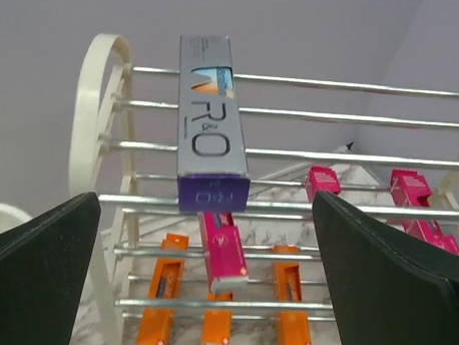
**Question:** distance from fingertips to the orange carton seen at (154, 329)? Use cm. Just the number.
**Answer:** 41

**Question:** Is the pink toothpaste box seen at (226, 267) at a distance of less than 14 centimetres from the tips of the gripper fingers?
**Answer:** no

